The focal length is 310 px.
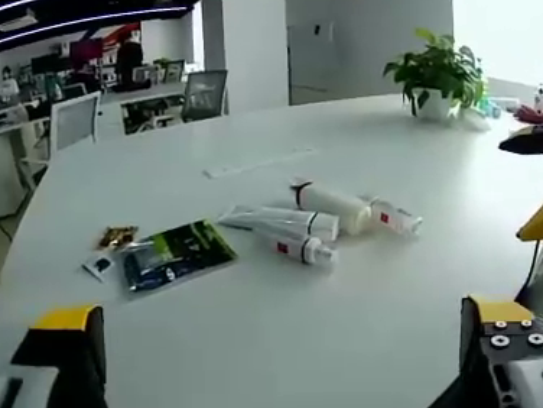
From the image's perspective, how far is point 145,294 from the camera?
13.57 inches

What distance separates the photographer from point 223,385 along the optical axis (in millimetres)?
240

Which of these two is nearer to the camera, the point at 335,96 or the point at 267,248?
the point at 267,248

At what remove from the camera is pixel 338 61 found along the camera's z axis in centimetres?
323.0

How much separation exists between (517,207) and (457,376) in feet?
1.310

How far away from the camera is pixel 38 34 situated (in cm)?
409.2

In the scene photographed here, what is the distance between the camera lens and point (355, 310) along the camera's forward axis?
31.1 centimetres

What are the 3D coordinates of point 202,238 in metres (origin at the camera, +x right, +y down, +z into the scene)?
(-0.102, 0.052, 0.448)

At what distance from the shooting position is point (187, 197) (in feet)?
1.904

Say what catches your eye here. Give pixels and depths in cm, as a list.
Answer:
- broad round white table (293, 366): 25.6 cm

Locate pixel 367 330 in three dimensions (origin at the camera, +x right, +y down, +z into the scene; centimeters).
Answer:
(9.6, 13.2, 28.5)

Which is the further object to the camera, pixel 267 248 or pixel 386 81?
pixel 386 81

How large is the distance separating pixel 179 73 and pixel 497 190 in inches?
152.22

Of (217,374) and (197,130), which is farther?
(197,130)

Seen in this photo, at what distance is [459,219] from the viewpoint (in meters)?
0.438

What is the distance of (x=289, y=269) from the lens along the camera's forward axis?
15.06 inches

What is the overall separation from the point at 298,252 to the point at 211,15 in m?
3.197

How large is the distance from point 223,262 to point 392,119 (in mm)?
931
